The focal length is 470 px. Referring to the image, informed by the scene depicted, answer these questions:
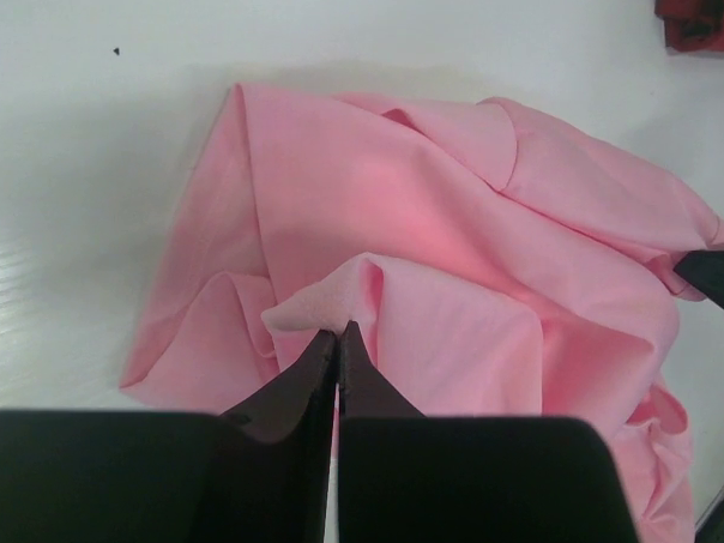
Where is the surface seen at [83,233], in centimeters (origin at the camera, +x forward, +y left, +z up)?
(17.3, 10.4, 1.4)

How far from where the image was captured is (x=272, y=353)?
20.1cm

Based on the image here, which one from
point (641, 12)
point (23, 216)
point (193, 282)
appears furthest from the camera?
point (641, 12)

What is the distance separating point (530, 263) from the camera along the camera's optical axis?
221 millimetres

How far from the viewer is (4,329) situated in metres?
0.16

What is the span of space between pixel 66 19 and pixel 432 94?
17.3 cm

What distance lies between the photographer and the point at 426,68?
25.8 cm

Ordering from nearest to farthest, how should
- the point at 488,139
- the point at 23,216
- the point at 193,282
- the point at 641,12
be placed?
the point at 23,216, the point at 193,282, the point at 488,139, the point at 641,12

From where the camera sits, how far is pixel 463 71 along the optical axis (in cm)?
27.4

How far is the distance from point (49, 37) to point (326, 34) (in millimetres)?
114

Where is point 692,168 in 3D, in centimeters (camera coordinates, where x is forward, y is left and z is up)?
(44.6, -31.3, 9.8)

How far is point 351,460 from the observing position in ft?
0.10

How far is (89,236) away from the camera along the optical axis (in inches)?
6.86

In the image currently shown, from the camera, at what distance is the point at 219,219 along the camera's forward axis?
199 mm

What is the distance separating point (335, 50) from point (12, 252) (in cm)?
16.1

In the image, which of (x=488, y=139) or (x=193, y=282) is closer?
(x=193, y=282)

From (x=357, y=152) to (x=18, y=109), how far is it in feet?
0.41

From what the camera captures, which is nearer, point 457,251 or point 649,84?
point 457,251

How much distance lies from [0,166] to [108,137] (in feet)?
0.12

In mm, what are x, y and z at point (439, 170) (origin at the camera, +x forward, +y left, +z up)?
(214, -35, 46)

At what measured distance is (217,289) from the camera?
19.7 centimetres

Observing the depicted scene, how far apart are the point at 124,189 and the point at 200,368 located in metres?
0.08
